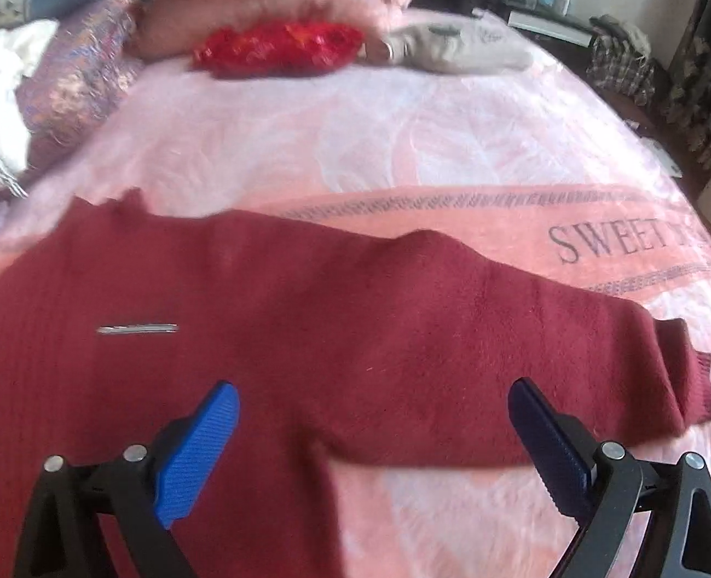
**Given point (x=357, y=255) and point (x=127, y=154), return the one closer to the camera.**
Point (x=357, y=255)

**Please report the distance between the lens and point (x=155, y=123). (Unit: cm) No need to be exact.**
~38 cm

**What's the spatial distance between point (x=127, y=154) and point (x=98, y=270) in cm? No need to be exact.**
~21 cm

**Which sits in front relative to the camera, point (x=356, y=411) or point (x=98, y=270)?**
Point (x=356, y=411)

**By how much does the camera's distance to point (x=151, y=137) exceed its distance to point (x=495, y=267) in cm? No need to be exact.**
~13 cm

